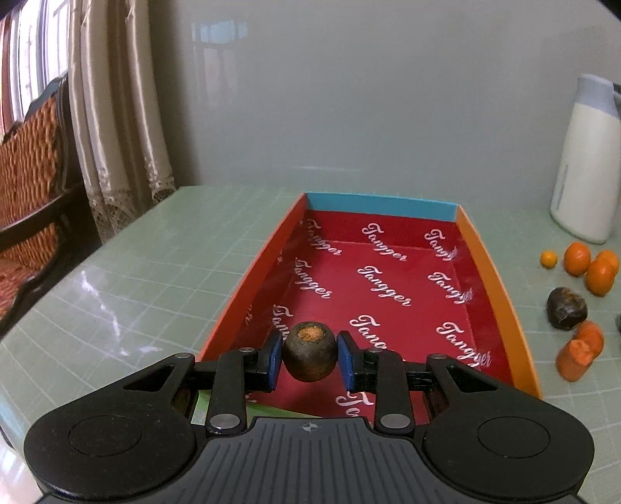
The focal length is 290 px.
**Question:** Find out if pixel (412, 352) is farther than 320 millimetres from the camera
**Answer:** no

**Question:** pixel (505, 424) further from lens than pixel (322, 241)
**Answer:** no

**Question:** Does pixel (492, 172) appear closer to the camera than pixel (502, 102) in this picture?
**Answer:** no

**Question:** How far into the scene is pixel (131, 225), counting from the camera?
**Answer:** 404 millimetres or so.

